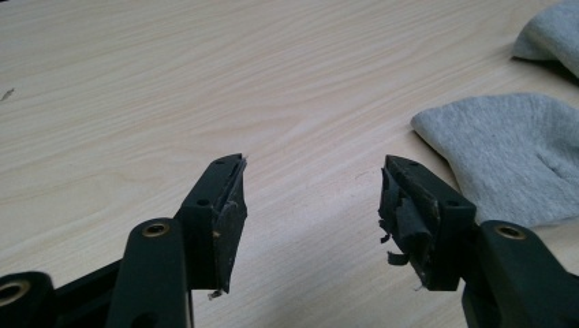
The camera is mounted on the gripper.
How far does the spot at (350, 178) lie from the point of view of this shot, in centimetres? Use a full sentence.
From where the picture was taken, the spot at (350, 178) is about 16.8 cm away.
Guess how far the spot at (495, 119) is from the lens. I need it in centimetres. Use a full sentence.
The camera's distance to the spot at (495, 119) comes out to 16.8 cm.
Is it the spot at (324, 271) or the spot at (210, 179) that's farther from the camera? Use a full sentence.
As for the spot at (324, 271) and the spot at (210, 179), the farther away is the spot at (324, 271).
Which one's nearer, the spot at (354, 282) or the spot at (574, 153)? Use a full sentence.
Of the spot at (354, 282) and the spot at (574, 153), the shallower in depth is the spot at (354, 282).
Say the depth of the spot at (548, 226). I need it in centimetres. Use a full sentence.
The spot at (548, 226) lies at roughly 14.2 cm from the camera.
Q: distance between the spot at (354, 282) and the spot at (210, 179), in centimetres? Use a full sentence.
distance from the spot at (354, 282) to the spot at (210, 179) is roughly 8.5 cm
